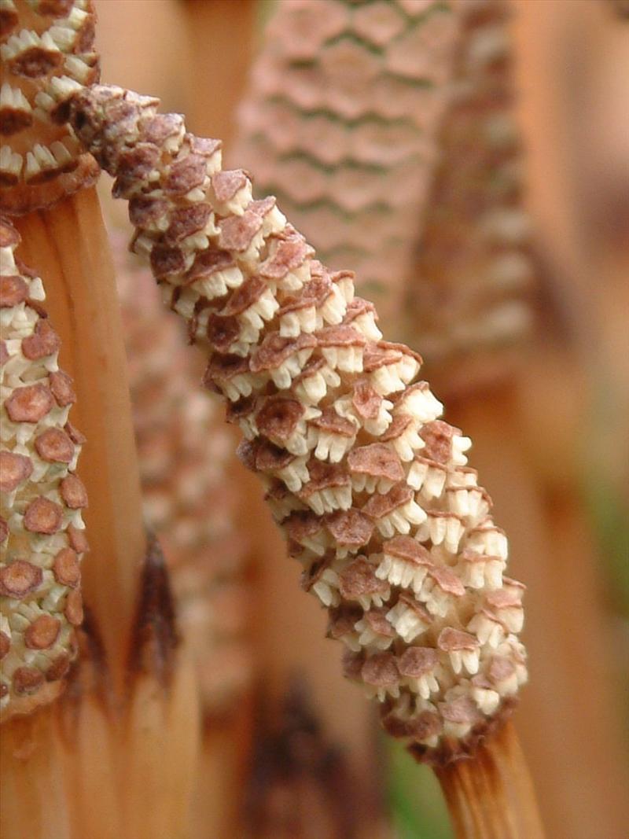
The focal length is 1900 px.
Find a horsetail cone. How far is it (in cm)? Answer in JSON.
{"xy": [327, 433], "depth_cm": 7.8}
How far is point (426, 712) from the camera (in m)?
0.085
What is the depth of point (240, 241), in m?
0.076
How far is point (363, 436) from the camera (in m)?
0.080
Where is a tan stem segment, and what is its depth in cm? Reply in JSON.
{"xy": [97, 407], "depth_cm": 8.5}
